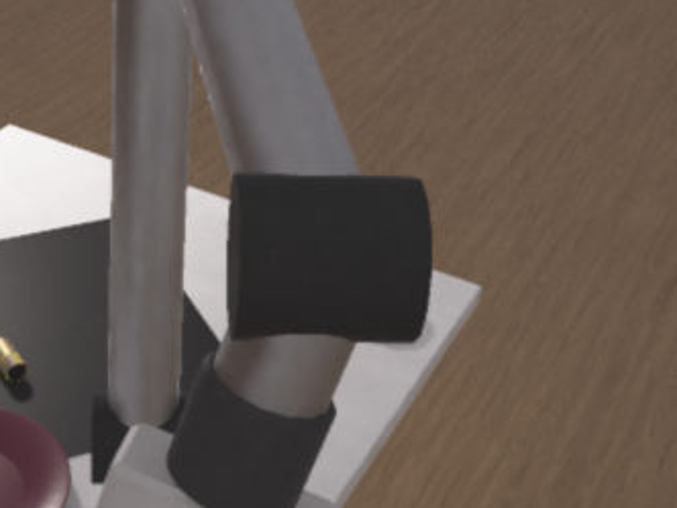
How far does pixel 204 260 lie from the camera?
1.663 m

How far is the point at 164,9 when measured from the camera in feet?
3.089

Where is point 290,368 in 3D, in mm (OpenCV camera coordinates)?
(-22, 53, 607)

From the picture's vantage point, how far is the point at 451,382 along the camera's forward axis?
2645 millimetres

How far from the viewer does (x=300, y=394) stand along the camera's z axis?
0.614 m

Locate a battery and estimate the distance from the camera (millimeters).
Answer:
[9,360], 1420 millimeters

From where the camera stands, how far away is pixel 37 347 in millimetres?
1481

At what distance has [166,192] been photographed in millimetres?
999

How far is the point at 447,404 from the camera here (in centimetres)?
258.8

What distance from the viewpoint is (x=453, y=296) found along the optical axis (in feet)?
5.437

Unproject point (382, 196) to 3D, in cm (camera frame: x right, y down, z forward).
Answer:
(1.9, -2.6, 59.7)
